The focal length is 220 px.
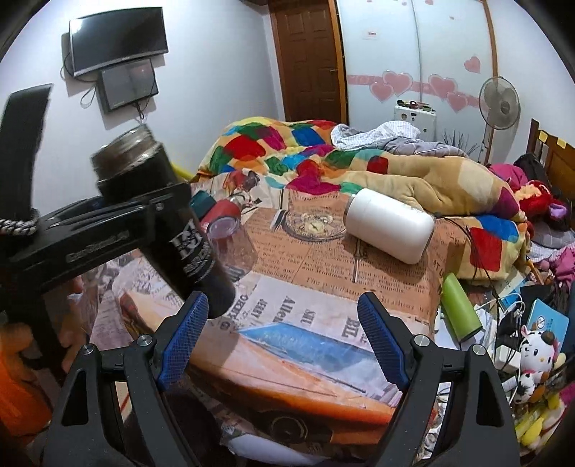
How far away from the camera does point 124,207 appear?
0.309 feet

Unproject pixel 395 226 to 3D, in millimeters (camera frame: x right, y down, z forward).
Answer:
(165, -16, 287)

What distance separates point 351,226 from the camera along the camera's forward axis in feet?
1.123

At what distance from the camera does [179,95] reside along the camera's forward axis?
4.293 ft

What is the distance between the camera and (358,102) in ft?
5.649

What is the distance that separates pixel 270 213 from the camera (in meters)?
0.472

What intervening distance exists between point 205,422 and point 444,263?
21.89 inches

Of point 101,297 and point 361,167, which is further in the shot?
point 361,167

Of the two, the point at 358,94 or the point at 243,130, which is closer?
the point at 243,130

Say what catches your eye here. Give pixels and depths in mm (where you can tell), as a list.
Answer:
- red cup [225, 212]
- green bottle [460, 309]: 341 mm
- upside-down clear glass [234, 244]
- white cup [390, 225]: 292 mm
- table [323, 309]: 292 mm
- quilt [359, 169]: 747 mm

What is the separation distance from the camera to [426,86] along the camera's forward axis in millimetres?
1285

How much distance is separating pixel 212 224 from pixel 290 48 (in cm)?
286.0

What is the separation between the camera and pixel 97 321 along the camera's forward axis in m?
0.384

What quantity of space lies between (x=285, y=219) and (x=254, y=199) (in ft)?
0.774

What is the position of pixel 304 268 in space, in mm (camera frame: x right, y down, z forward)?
(38, 48, 351)

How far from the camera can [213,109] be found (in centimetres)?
167.8

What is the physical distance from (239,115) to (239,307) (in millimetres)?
2216

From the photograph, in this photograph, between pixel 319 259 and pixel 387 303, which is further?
pixel 319 259
